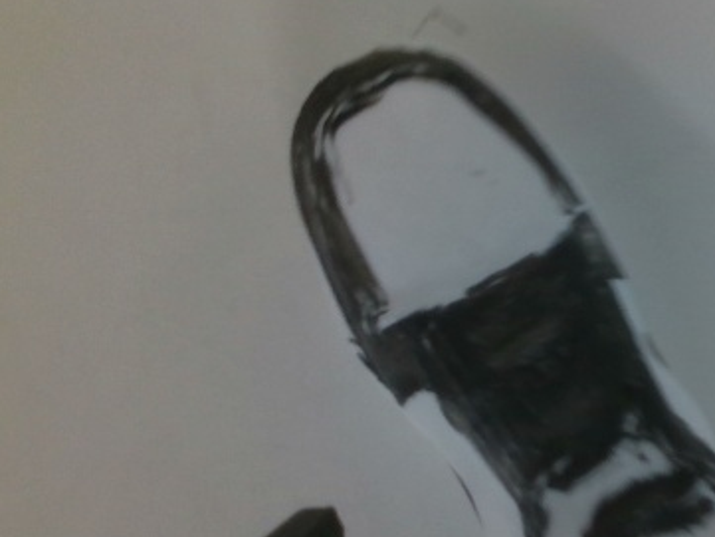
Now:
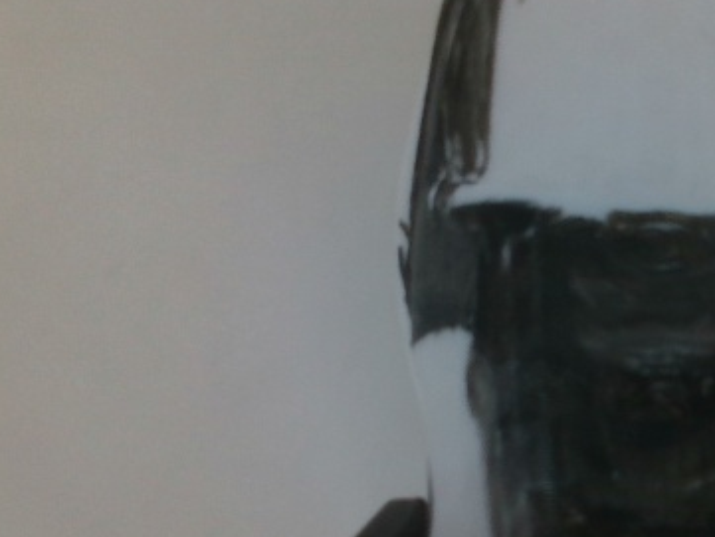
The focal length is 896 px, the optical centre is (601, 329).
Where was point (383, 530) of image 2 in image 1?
on the gripper
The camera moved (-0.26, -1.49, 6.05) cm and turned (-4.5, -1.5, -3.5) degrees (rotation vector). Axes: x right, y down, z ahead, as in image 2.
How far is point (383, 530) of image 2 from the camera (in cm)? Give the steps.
Match in image 1: it moves with the camera, so can't triangulate
Estimated depth ~ 10.6 cm
